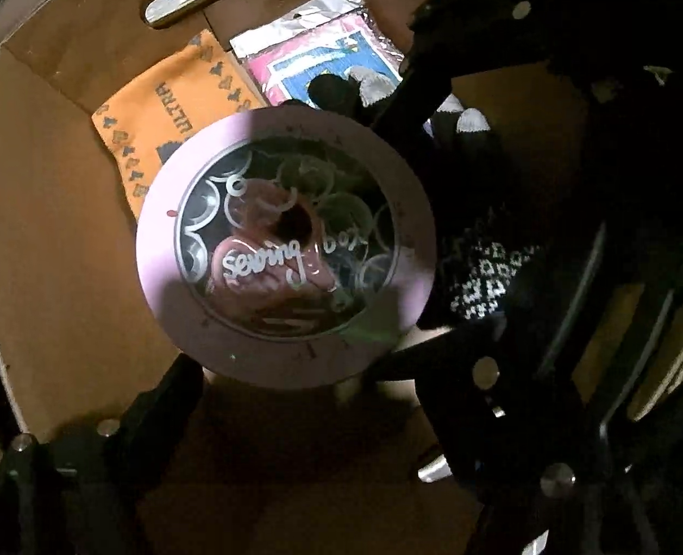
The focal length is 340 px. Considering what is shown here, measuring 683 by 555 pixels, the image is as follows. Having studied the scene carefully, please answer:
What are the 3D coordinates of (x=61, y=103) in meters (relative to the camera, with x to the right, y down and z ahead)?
(-0.203, -0.130, 0.157)

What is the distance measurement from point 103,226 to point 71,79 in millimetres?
135

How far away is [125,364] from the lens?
0.399 feet

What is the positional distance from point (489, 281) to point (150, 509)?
0.193m

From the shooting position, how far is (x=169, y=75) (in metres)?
0.209

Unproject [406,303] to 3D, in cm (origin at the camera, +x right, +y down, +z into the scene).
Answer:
(2.3, 0.9, 11.7)

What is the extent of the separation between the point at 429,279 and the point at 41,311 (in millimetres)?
144

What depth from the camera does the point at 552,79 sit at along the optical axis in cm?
13.0

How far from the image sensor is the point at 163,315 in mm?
103

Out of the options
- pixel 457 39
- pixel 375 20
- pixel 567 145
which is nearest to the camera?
pixel 457 39

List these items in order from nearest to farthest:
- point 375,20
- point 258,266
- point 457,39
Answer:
point 457,39 → point 258,266 → point 375,20

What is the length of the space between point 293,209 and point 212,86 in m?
0.177

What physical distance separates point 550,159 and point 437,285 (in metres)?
0.109

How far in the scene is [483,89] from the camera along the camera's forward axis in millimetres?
187

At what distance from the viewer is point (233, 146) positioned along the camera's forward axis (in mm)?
122

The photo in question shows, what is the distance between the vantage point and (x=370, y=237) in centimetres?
12.3

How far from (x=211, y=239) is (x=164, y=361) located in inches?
3.27

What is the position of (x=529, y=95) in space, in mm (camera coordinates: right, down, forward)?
(114, -105, 154)

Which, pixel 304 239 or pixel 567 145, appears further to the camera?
pixel 567 145

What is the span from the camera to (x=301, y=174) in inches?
5.00

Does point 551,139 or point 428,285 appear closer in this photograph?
point 428,285

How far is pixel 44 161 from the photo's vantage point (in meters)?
0.118
